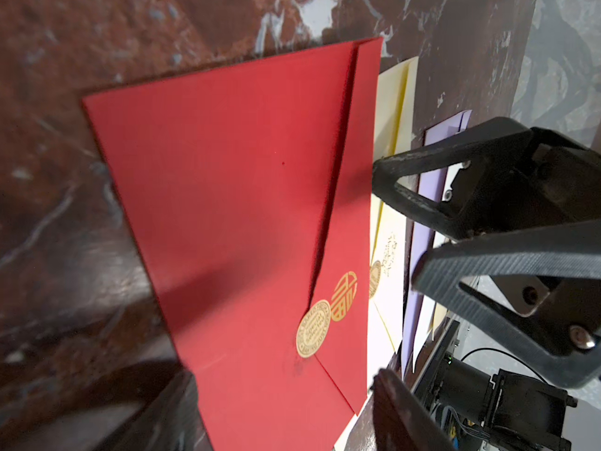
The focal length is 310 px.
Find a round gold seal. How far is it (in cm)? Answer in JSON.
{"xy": [377, 265], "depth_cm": 19.7}
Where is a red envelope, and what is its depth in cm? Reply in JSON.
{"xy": [238, 151], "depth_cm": 9.2}
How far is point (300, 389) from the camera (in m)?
0.150
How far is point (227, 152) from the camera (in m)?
0.089
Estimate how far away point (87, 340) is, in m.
0.071
